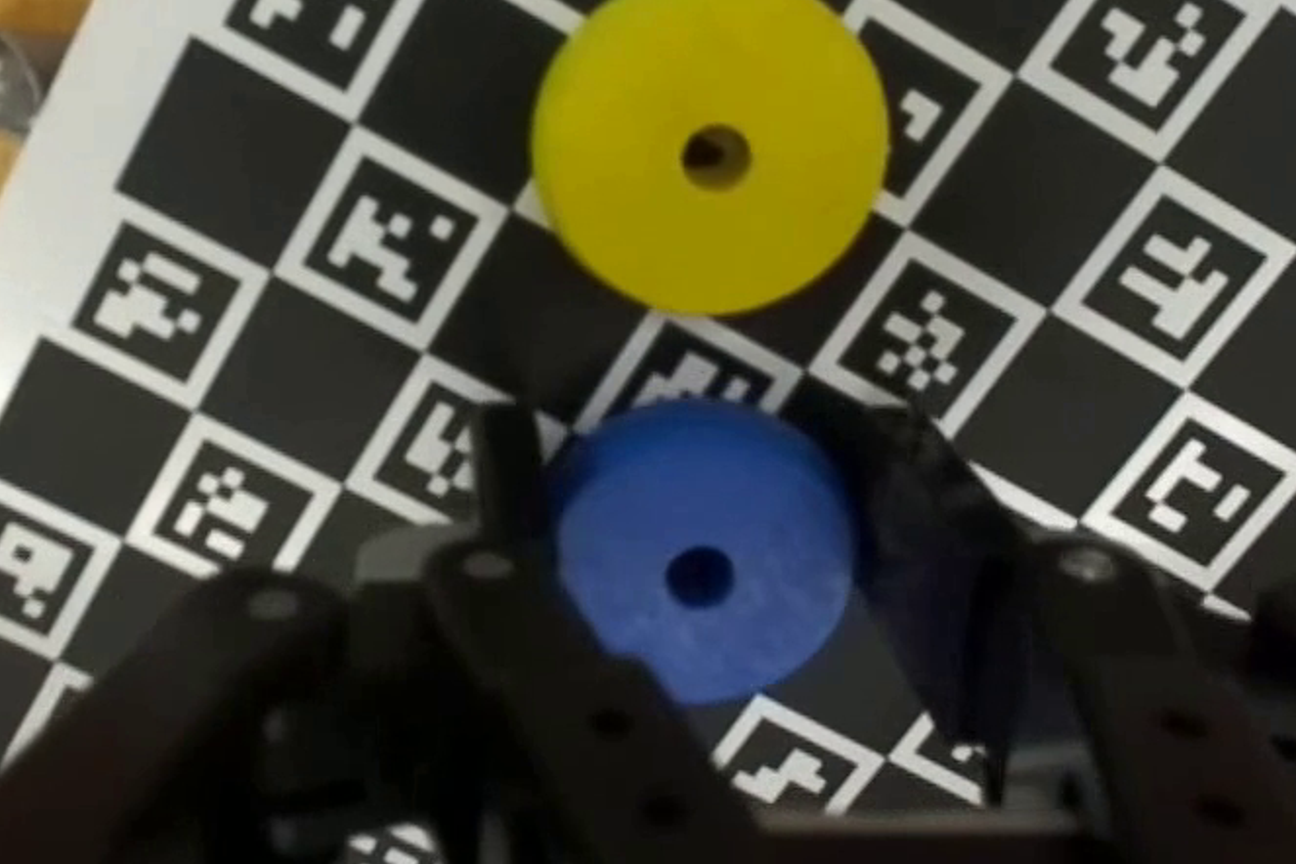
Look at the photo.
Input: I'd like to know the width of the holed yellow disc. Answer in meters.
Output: approximately 0.036 m
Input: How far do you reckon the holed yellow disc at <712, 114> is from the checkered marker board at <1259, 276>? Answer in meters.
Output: approximately 0.069 m
